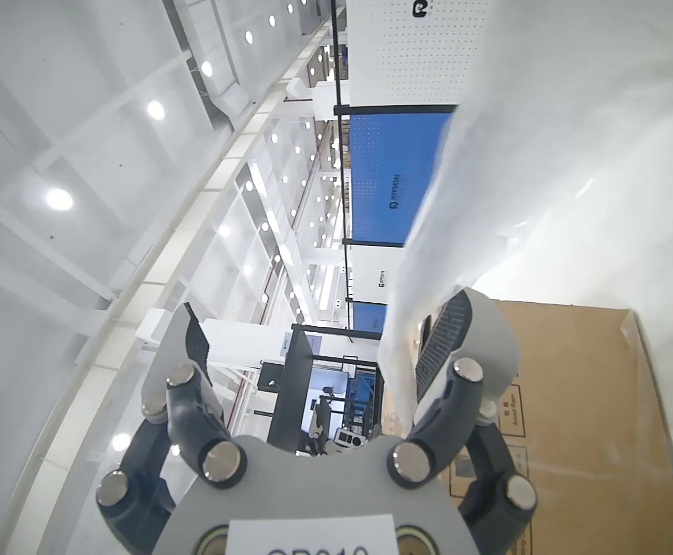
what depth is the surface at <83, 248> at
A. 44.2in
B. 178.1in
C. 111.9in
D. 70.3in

C

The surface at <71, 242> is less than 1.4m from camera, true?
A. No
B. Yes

A

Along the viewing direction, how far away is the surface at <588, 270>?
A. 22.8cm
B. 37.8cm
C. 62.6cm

A

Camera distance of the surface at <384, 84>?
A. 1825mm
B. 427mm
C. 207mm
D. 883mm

A

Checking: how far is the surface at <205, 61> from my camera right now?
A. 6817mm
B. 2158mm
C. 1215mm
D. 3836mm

D

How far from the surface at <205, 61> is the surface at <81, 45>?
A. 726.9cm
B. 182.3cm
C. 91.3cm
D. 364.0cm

B

